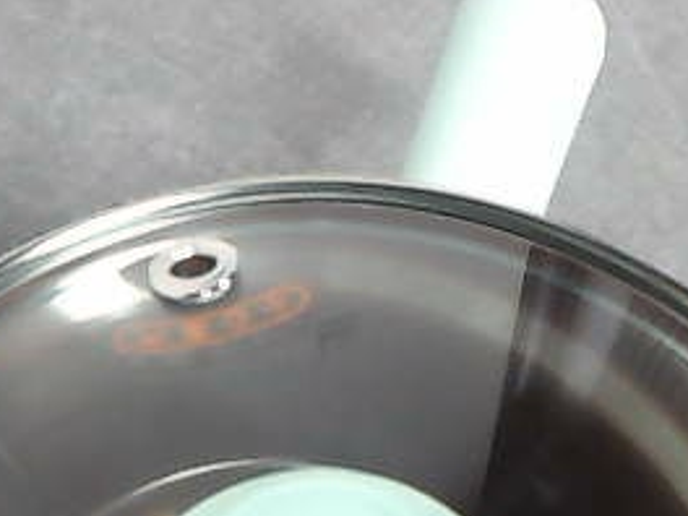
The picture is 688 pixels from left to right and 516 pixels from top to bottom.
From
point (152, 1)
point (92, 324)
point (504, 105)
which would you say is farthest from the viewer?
point (152, 1)

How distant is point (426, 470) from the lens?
0.583 ft

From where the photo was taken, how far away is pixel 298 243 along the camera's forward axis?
0.18 meters

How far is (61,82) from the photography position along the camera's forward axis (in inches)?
14.48

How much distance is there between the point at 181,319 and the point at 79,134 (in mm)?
194

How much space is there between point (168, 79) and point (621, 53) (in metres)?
0.15

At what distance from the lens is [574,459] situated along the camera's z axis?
0.567ft

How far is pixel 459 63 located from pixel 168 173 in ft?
0.46

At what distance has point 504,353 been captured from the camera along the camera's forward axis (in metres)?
0.18

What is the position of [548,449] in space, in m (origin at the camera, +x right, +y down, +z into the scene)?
(0.030, 0.028, 0.174)

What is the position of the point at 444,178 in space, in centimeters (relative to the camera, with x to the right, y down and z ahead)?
(1.9, -1.5, 22.6)

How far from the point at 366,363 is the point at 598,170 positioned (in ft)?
0.68

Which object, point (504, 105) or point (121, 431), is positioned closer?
point (121, 431)

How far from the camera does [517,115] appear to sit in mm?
230

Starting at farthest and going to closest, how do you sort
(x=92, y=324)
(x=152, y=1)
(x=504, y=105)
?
(x=152, y=1), (x=504, y=105), (x=92, y=324)

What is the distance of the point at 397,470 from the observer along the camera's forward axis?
17.8cm

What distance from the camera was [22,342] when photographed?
172mm

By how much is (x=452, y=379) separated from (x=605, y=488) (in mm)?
27

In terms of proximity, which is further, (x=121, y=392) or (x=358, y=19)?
(x=358, y=19)

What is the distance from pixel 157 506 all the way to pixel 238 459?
0.047ft

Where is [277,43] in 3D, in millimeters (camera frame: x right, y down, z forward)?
(-21, -69, 383)

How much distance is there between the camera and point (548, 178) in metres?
0.23

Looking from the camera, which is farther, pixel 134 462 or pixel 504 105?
pixel 504 105
